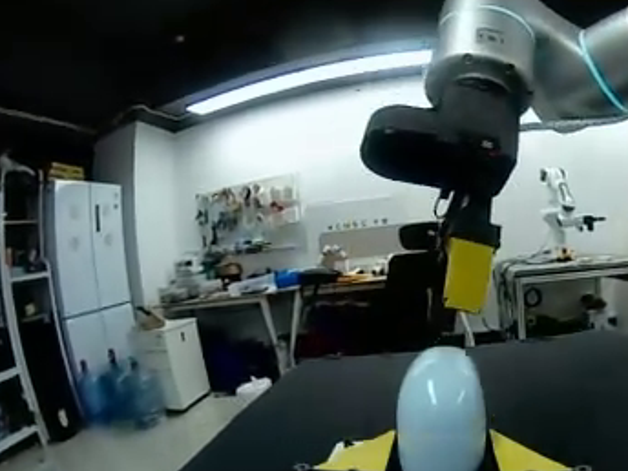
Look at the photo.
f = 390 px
- closer one? the case at column 444, row 435 / point column 588, row 210
= case at column 444, row 435
- closer one? point column 212, row 79 / point column 426, row 232
= point column 426, row 232
- closer one? point column 205, row 263 / point column 219, row 373
= point column 219, row 373
- closer one? point column 168, row 300 / point column 287, row 375
= point column 287, row 375
